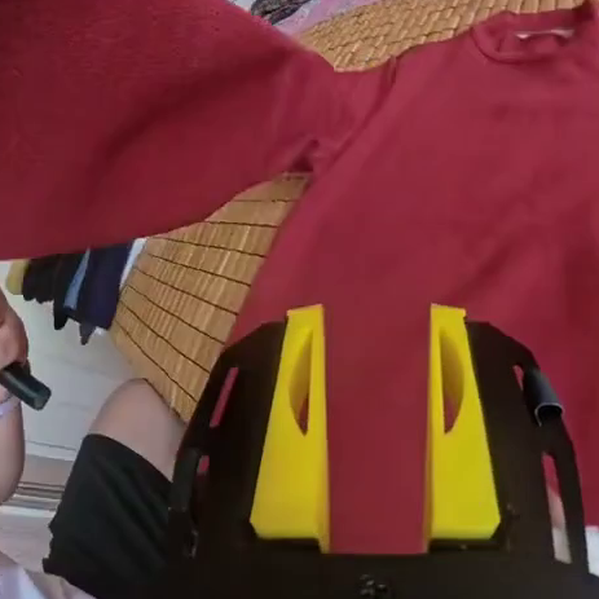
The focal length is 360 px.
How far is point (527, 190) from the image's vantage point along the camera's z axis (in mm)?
214

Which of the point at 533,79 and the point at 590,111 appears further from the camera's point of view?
the point at 533,79

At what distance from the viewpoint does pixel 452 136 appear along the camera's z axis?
274 mm

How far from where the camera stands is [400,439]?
8.81 inches

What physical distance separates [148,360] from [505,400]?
53.4 centimetres

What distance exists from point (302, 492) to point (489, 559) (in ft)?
0.119

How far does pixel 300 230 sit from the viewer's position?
36.2 cm

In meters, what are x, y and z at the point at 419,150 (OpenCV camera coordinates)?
(0.102, -0.133, 0.293)

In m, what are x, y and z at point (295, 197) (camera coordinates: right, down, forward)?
(-0.007, -0.118, 0.415)

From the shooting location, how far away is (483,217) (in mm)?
231

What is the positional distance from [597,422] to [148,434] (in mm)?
465

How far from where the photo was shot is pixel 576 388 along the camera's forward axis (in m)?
0.157

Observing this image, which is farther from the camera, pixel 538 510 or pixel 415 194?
pixel 415 194

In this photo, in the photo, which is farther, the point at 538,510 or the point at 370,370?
the point at 370,370

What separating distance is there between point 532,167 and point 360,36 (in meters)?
0.446

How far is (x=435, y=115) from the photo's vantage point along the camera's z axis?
29.7 centimetres

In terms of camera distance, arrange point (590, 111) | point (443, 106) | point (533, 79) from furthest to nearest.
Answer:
1. point (443, 106)
2. point (533, 79)
3. point (590, 111)

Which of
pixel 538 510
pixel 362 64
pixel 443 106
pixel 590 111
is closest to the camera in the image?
pixel 538 510

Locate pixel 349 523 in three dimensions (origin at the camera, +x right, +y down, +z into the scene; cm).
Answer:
(2.9, 15.7, 22.5)

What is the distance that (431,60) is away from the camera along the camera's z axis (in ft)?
1.105

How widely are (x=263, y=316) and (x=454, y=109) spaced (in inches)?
10.60

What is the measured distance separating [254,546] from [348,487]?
20.4 centimetres

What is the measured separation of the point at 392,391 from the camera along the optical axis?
0.791 feet
